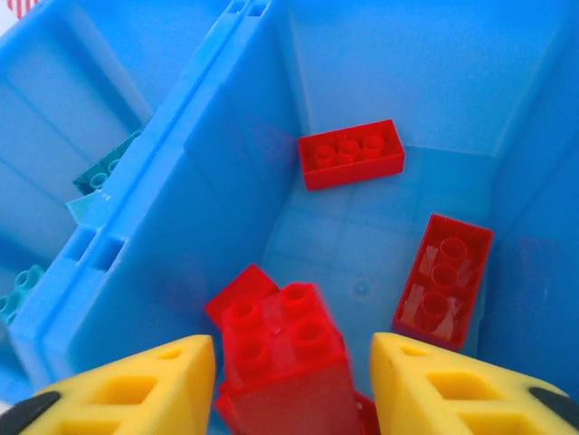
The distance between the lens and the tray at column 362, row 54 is 201mm.
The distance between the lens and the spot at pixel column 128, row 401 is 72mm.
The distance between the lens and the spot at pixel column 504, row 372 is 68mm.
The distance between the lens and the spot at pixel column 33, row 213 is 236mm.
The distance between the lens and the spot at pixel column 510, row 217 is 173mm.
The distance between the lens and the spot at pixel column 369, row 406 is 155mm.
